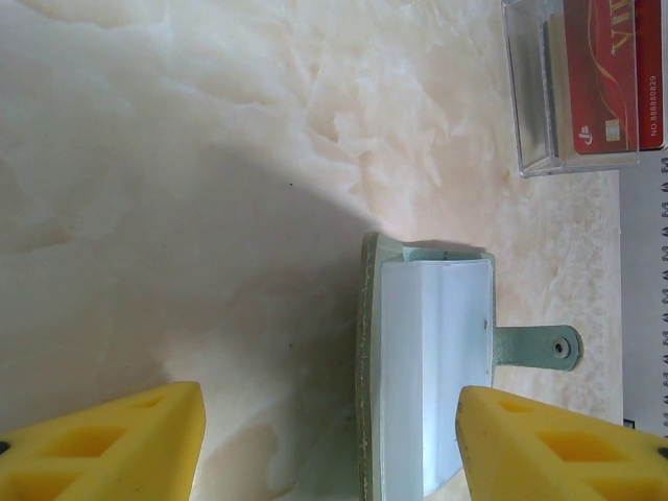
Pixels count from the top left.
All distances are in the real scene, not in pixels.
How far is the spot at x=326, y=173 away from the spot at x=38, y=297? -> Estimated: 3.4 inches.
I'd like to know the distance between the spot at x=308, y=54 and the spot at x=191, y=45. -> They're about 1.6 inches apart.
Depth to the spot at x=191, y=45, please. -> About 3.9 inches from the camera.
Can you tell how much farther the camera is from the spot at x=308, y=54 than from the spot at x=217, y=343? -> 0.9 inches.
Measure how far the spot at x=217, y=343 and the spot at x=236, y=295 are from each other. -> 0.5 inches
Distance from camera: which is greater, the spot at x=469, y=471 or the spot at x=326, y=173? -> The spot at x=326, y=173 is more distant.
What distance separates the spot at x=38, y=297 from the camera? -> Its depth is about 3.0 inches.
